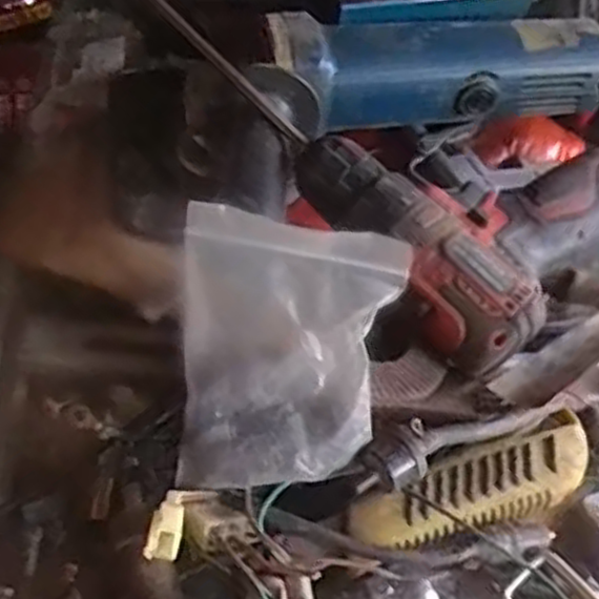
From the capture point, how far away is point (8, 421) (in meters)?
0.398

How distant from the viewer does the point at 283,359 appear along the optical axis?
0.341m

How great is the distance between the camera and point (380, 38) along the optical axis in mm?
472

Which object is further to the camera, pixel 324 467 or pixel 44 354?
pixel 44 354

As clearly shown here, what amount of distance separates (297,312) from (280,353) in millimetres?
20

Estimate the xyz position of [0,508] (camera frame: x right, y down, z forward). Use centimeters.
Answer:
(-13.8, 9.6, 36.7)

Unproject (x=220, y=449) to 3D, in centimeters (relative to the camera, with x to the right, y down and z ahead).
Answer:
(-3.4, 6.4, 34.5)

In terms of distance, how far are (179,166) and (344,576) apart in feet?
0.916

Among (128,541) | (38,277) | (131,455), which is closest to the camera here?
(128,541)

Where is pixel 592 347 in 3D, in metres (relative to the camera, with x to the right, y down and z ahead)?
(0.146, 0.023, 0.412)

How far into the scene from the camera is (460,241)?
15.07 inches

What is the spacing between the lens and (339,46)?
1.531 feet

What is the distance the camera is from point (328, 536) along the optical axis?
0.343 metres

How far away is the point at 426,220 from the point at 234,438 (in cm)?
13.8

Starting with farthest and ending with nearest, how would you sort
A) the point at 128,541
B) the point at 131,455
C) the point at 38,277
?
the point at 38,277, the point at 131,455, the point at 128,541

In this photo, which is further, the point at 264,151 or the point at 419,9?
the point at 419,9

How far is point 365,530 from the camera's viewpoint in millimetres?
348

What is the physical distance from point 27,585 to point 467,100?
0.352 m

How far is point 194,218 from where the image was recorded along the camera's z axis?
0.341 m

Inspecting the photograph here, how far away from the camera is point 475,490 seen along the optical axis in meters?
0.354

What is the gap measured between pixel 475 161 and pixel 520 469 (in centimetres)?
21.4

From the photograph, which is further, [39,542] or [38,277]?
[38,277]

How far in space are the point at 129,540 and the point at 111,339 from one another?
11.1cm
